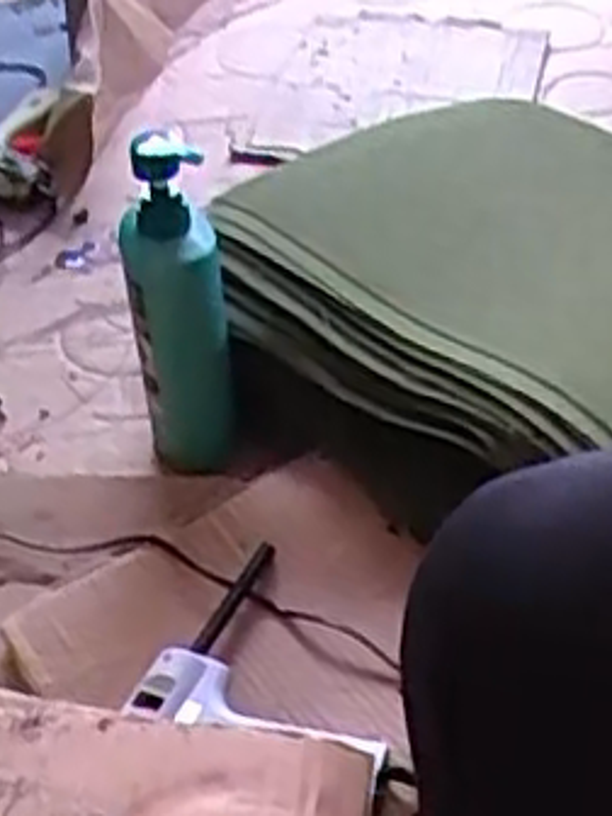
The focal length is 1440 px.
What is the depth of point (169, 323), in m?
0.982
